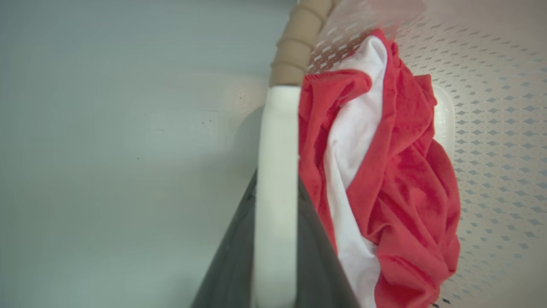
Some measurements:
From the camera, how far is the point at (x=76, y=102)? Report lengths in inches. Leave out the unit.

6.2

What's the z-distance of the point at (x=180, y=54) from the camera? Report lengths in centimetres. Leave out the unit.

17.2

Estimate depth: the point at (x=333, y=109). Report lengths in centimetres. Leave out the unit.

12.0

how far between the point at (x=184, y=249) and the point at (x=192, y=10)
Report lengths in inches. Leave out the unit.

8.3

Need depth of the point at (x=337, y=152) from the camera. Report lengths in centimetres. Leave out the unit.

11.6

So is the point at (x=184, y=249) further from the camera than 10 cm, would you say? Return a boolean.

true

